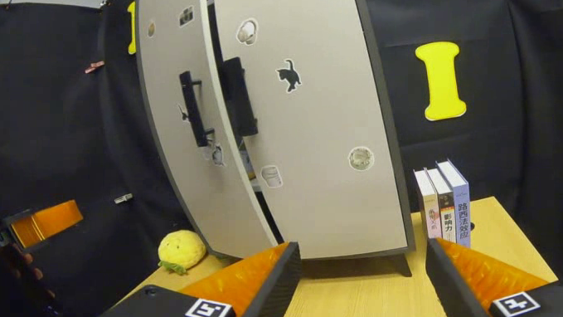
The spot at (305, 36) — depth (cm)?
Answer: around 38.2 cm
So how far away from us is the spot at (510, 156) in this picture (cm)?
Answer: around 73.2 cm
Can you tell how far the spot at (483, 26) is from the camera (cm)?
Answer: around 60.7 cm
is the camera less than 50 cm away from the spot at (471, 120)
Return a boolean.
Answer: false
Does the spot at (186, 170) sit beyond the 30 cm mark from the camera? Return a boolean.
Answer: true
